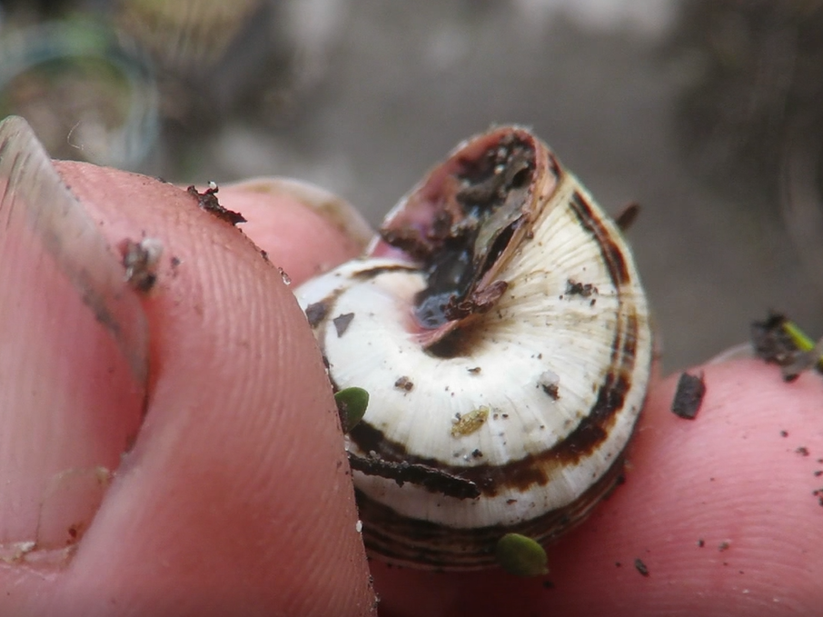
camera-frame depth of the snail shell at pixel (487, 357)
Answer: Around 4.0 cm
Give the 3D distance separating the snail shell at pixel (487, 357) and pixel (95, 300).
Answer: Around 1.3 cm
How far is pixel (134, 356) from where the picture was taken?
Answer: Around 3.5 cm
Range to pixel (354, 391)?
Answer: Around 3.8 cm
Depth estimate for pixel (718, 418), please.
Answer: Around 4.6 cm
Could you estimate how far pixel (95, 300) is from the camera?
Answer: Around 3.5 cm
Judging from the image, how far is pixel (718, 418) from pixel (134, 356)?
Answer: Around 2.4 cm
